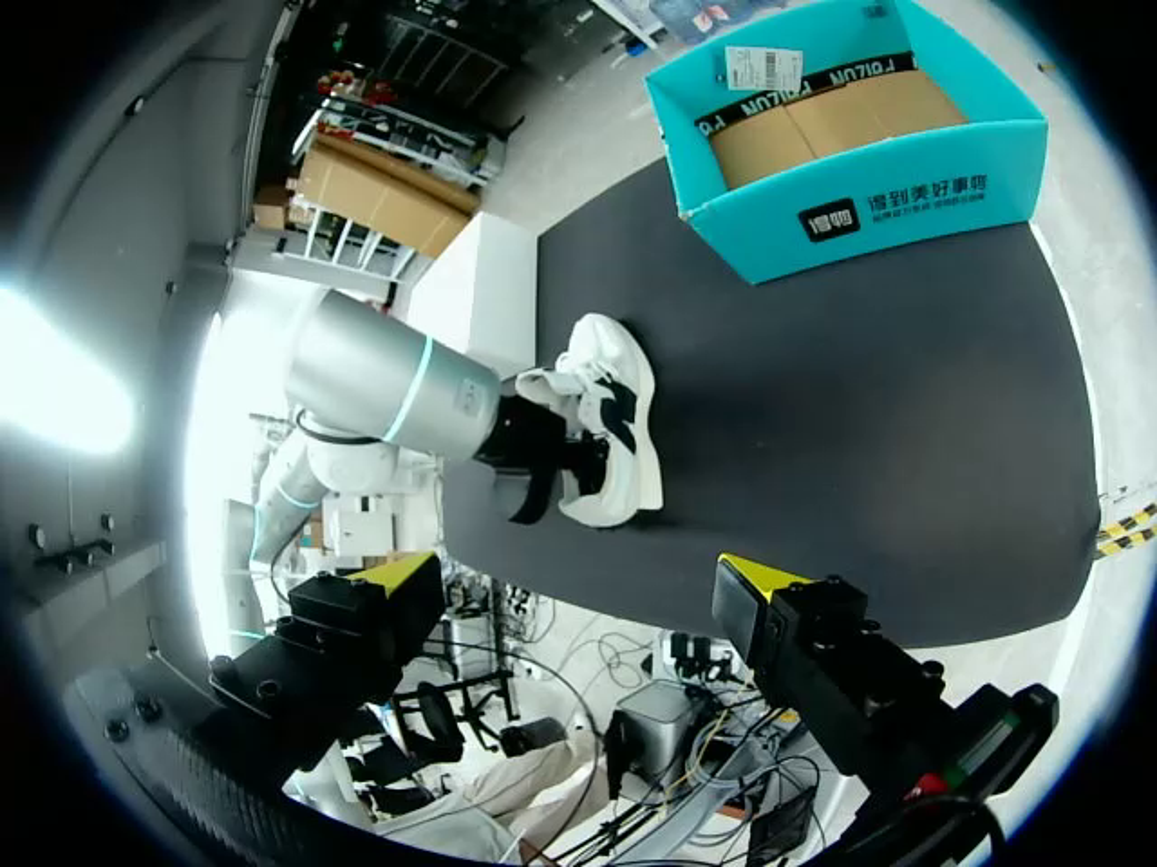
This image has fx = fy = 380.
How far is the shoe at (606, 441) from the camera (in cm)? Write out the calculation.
Actual size: about 24.4 cm
Edge pixels: (569, 341), (633, 514)
Size in the image = sqrt((633 - 569)^2 + (514 - 341)^2) = 184 px
Distance from the camera = focal length * actual size / size in the image = 380 * 24.4 / 184 = 50.4 cm
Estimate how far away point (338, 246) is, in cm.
363.9
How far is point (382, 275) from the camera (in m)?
4.599
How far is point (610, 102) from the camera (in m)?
1.886
